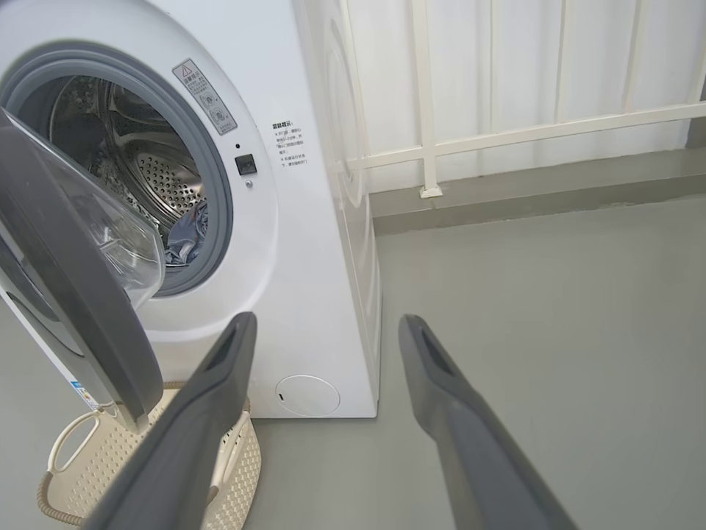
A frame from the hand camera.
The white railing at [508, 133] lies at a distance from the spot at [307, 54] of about 90.8 centimetres.
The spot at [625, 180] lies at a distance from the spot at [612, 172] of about 6.1 centimetres.
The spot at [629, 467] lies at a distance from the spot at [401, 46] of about 101.6 centimetres.
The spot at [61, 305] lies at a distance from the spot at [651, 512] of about 62.0 centimetres.
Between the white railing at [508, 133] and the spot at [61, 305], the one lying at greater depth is the white railing at [508, 133].
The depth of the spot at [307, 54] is 32.9 centimetres.
